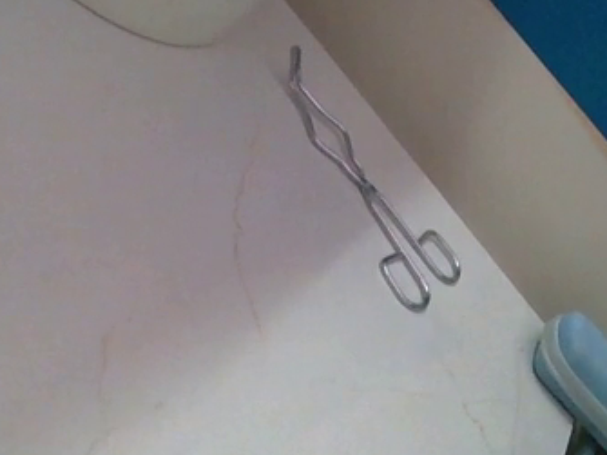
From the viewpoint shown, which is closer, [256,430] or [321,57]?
[256,430]

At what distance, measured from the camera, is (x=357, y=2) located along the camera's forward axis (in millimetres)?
720

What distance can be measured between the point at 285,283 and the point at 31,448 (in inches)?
7.91

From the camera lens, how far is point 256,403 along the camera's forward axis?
0.38 m

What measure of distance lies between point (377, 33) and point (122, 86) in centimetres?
35.2

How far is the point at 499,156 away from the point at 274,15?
0.26 metres

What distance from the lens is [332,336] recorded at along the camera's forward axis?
45.1cm

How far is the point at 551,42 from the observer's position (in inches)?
25.90

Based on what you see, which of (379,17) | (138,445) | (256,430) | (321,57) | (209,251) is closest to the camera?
(138,445)

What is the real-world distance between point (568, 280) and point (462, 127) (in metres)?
0.18

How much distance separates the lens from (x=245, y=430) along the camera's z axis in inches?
14.24

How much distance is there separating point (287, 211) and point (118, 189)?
134mm

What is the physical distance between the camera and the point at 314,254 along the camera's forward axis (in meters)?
0.48

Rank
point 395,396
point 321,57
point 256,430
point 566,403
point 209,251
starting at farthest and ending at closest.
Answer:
point 321,57
point 566,403
point 395,396
point 209,251
point 256,430

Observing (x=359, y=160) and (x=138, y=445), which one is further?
(x=359, y=160)

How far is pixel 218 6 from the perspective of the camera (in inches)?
19.24

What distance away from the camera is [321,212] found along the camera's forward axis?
0.52 metres

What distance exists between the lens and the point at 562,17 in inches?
25.46

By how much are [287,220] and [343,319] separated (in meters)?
0.08

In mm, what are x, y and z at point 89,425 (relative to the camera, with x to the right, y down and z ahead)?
(-93, 86, 304)

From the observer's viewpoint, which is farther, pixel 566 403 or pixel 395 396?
pixel 566 403

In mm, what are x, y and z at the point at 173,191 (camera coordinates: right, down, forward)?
(-79, -22, 423)

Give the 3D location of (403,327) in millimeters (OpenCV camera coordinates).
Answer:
(69, 70, 510)
